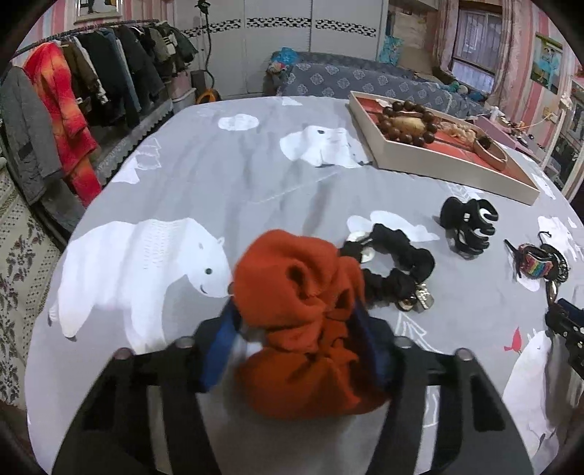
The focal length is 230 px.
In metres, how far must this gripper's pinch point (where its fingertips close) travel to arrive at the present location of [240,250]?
0.050

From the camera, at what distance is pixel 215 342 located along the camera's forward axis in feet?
0.245

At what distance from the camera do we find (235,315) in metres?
0.098

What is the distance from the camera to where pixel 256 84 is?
271.2cm

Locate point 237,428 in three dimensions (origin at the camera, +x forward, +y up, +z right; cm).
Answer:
(8.0, -9.3, -2.7)

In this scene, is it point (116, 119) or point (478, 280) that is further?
point (116, 119)

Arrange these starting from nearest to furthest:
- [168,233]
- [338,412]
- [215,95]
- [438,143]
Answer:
[338,412]
[168,233]
[438,143]
[215,95]

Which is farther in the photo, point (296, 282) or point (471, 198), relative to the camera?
point (471, 198)

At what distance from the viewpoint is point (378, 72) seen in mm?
1136

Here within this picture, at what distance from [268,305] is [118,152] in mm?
1655

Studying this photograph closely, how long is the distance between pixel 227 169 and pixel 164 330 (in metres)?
0.159

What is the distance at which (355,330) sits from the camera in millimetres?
89

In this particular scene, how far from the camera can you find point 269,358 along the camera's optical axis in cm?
8.8

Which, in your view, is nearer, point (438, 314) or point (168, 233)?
point (438, 314)

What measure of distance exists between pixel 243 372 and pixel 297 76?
149.7 centimetres

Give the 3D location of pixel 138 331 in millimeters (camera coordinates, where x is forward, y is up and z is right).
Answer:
(105, -56, -94)

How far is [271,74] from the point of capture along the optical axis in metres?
1.973

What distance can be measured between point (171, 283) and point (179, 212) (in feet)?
0.216

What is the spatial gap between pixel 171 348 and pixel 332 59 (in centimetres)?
337.6

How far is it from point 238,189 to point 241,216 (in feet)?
0.113

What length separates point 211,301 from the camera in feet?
0.413

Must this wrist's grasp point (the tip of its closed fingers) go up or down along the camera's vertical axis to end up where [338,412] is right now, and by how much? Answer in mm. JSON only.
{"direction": "down", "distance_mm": 37}

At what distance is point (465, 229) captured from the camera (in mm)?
145

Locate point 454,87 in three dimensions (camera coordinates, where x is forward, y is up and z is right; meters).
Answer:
(1.882, 2.034, 2.177)

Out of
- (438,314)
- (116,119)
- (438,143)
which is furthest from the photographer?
(116,119)

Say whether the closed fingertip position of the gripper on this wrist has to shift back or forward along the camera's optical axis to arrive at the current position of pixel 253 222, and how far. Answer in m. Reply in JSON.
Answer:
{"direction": "forward", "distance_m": 0.038}

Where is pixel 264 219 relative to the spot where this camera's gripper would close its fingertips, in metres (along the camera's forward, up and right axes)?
(0.040, 0.050, -0.021)
